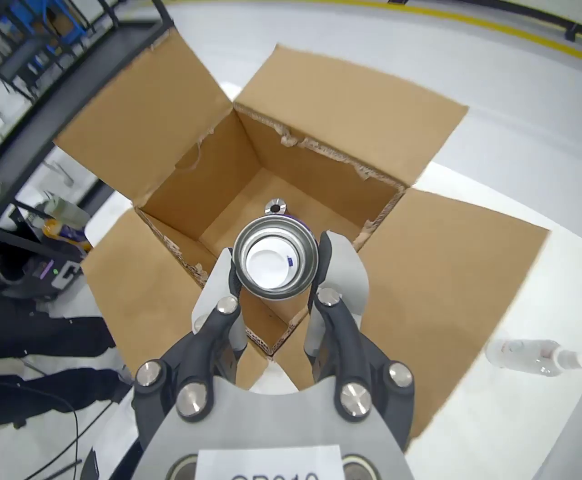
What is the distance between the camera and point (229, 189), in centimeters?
46.4 cm
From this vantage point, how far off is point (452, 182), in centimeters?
38.4 cm
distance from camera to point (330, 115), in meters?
0.296 m
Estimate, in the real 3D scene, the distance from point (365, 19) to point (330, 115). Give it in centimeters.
202.6 cm
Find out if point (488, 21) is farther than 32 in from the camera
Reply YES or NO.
YES
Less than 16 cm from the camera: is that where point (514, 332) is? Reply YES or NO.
NO
